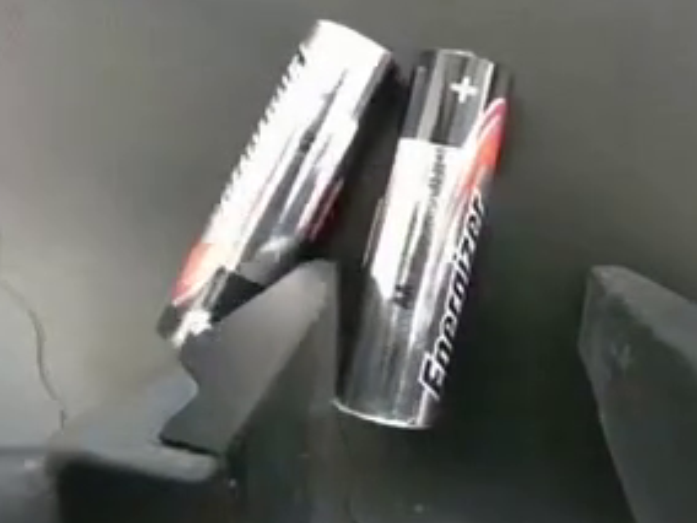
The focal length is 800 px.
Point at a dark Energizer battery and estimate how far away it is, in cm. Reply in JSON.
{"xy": [452, 131], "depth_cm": 10.9}
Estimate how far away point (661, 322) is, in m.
0.08
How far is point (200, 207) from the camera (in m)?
0.13
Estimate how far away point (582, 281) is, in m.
0.12
